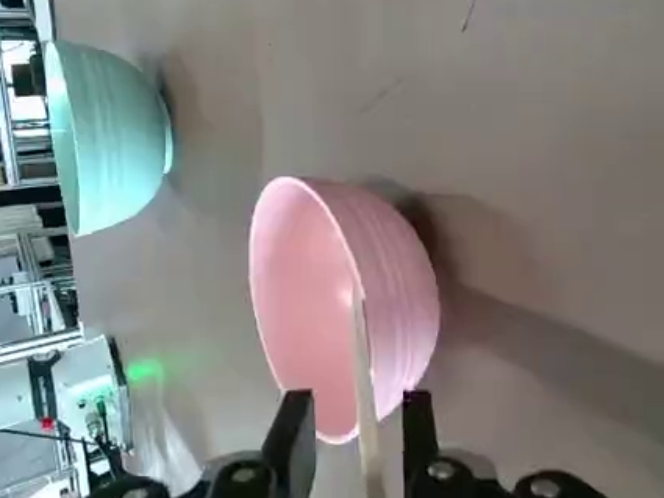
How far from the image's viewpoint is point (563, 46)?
19.2 centimetres

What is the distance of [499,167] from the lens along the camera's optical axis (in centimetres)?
22.9

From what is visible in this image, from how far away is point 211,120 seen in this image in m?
0.52

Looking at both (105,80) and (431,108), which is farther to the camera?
(105,80)

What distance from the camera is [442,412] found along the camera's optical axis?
0.958ft

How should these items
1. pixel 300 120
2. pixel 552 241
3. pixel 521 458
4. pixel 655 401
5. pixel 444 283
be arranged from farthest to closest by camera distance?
pixel 300 120, pixel 444 283, pixel 521 458, pixel 552 241, pixel 655 401

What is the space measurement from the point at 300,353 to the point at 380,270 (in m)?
0.10

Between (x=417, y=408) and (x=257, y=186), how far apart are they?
1.104ft

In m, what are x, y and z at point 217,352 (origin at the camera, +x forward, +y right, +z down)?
(0.624, -0.112, 0.101)

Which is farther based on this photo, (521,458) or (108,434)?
(108,434)

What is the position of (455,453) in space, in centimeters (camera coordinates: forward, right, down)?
(28.9, 5.9, 9.7)

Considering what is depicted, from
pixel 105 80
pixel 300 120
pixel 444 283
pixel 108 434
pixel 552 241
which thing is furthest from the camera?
pixel 108 434

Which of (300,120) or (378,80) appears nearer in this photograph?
(378,80)

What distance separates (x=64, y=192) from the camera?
27.77 inches

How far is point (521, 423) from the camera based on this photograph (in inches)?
9.59

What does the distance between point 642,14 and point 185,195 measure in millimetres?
534

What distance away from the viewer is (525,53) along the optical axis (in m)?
0.21

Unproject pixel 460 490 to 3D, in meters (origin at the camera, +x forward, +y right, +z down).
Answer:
(0.104, 0.022, 0.041)

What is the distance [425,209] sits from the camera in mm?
275

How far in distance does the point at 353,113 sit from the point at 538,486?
9.58 inches

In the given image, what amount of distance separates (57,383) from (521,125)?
1.16 meters

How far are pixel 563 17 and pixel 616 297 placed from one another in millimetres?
94

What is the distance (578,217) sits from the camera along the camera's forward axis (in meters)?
0.20
